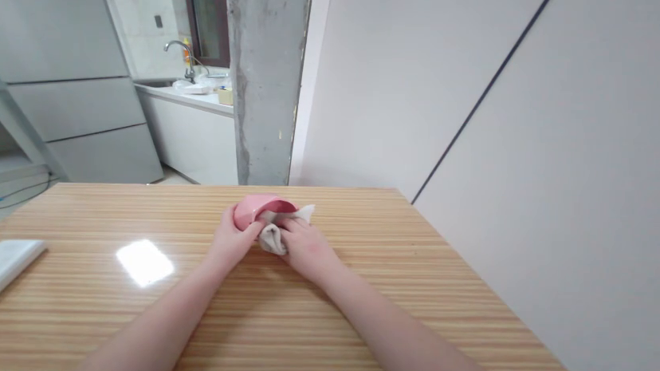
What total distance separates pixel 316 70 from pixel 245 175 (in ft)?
1.845

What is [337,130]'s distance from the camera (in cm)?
68.6

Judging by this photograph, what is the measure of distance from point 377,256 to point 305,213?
0.515 feet

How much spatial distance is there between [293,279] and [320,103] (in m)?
0.556

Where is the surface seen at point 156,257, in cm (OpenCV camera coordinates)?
(-29.1, 16.5, 36.2)

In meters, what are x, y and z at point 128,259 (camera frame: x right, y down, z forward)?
(-0.335, 0.168, 0.345)

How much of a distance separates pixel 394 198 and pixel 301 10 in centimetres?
56.9

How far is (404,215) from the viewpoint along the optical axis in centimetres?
57.4

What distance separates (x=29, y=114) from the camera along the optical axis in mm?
801

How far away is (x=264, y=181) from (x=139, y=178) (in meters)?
1.085

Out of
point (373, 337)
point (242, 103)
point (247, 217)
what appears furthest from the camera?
point (242, 103)

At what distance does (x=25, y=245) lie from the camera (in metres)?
0.292

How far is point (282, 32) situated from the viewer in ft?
1.776

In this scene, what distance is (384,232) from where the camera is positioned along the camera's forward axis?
0.514 metres

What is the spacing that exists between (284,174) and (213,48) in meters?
1.675

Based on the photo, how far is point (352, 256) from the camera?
1.451 feet

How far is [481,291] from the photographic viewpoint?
1.464 ft

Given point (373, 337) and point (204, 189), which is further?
point (204, 189)

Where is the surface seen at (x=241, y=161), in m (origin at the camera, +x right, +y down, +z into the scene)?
(-0.346, -0.122, 0.920)

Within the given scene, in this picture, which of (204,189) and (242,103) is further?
(242,103)

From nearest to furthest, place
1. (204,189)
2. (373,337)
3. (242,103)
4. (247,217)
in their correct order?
(373,337) < (247,217) < (204,189) < (242,103)

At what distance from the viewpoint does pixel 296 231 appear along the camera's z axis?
0.379 metres
